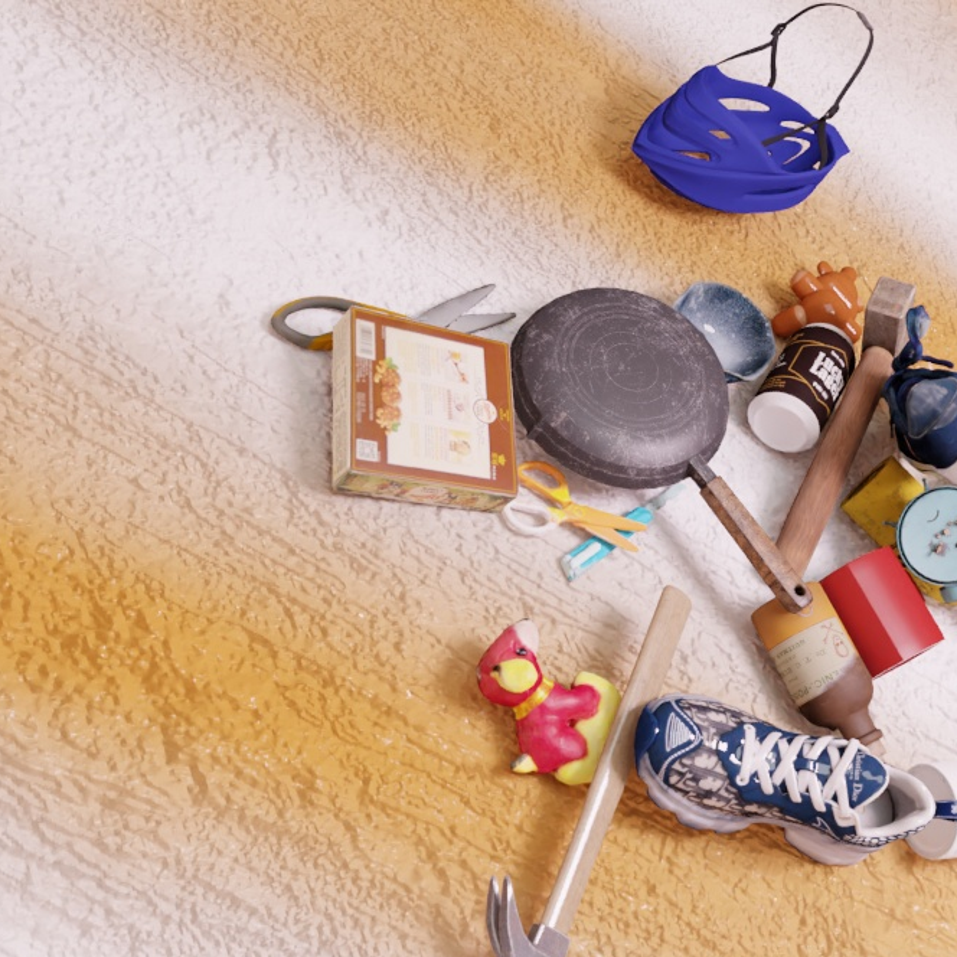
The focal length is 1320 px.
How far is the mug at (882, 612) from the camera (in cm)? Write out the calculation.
Opposite edges: (855, 559), (910, 660)
Real size parallel to the image plane ~ 10.3 cm
Size in the image = sqrt((910 - 855)**2 + (660 - 559)**2) = 115 px
Distance from the camera = focal length * real size / size in the image = 1320 * 10.3 / 115 = 118.2 cm
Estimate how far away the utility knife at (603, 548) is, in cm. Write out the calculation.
Opposite edges: (562, 571), (685, 483)
Real size parallel to the image plane ~ 12.9 cm
Size in the image = sqrt((685 - 562)**2 + (571 - 483)**2) = 151 px
Distance from the camera = focal length * real size / size in the image = 1320 * 12.9 / 151 = 112.8 cm
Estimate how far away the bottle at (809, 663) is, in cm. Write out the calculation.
Opposite edges: (776, 600), (852, 738)
Real size parallel to the image plane ~ 13.4 cm
Size in the image = sqrt((852 - 776)**2 + (738 - 600)**2) = 158 px
Distance from the camera = focal length * real size / size in the image = 1320 * 13.4 / 158 = 111.9 cm
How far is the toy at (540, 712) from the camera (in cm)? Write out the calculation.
Opposite edges: (478, 662), (599, 757)
Real size parallel to the image plane ~ 11.6 cm
Size in the image = sqrt((599 - 478)**2 + (757 - 662)**2) = 154 px
Distance from the camera = focal length * real size / size in the image = 1320 * 11.6 / 154 = 99.4 cm
